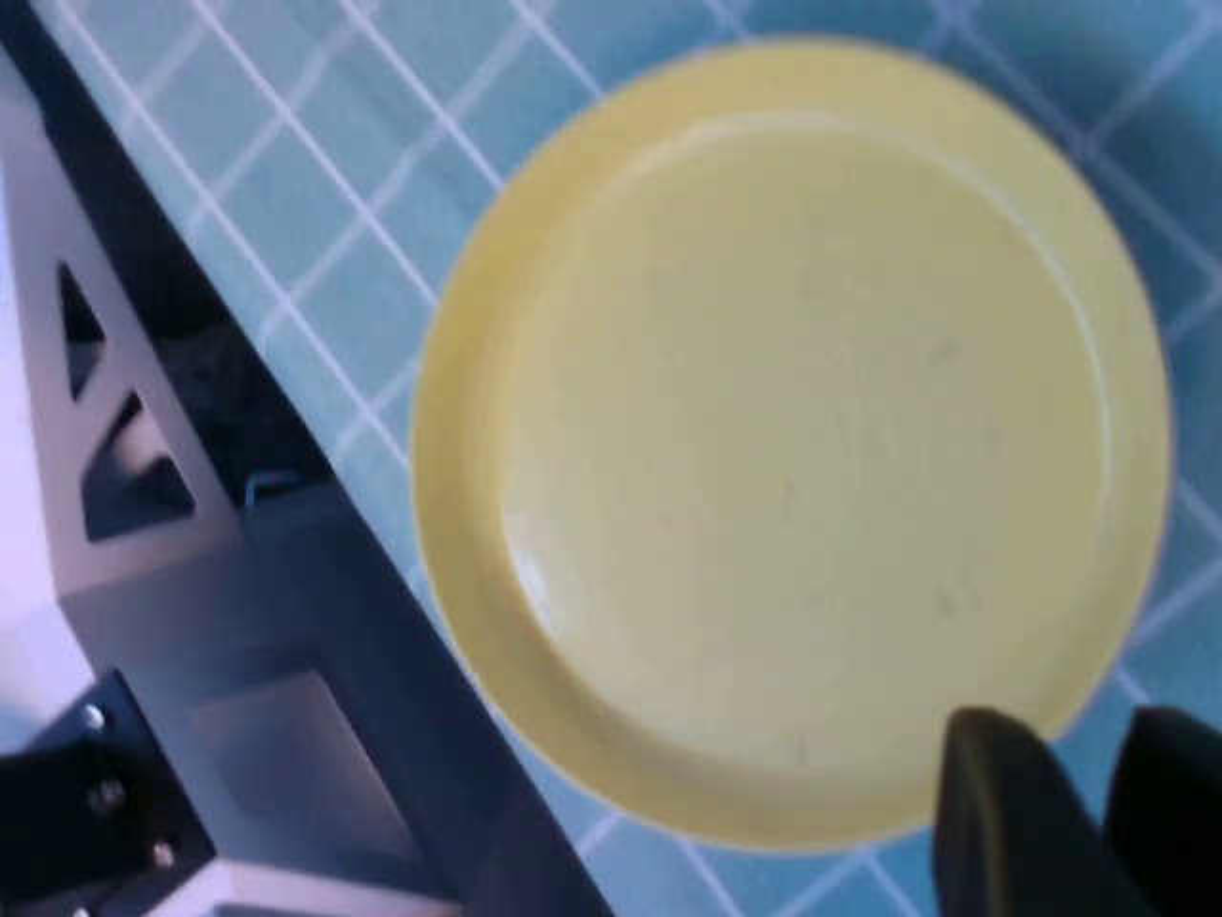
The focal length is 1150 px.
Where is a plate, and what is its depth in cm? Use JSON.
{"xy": [791, 444], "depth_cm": 32.2}
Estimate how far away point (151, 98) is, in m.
0.438
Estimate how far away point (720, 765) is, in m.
0.326
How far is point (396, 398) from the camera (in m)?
0.382
